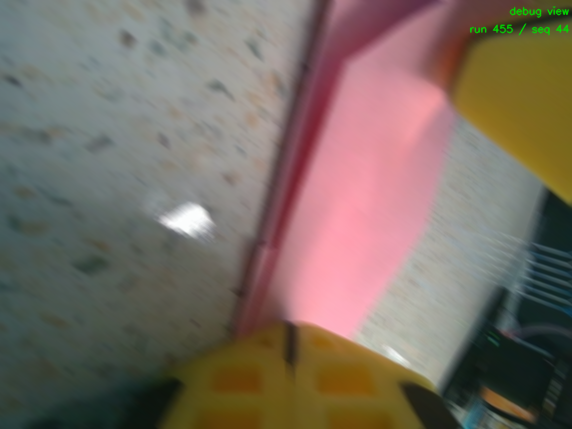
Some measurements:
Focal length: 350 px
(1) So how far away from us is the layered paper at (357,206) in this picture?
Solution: approx. 10.1 centimetres
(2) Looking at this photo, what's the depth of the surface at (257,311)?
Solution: approx. 8.2 centimetres
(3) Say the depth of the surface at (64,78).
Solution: approx. 4.2 centimetres
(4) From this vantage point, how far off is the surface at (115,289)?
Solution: approx. 5.5 centimetres
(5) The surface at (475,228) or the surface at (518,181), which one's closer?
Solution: the surface at (475,228)
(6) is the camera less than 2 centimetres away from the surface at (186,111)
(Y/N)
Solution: N
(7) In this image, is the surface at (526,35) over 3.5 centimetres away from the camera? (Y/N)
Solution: Y
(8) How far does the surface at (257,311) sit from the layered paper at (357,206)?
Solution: approx. 4.2 centimetres
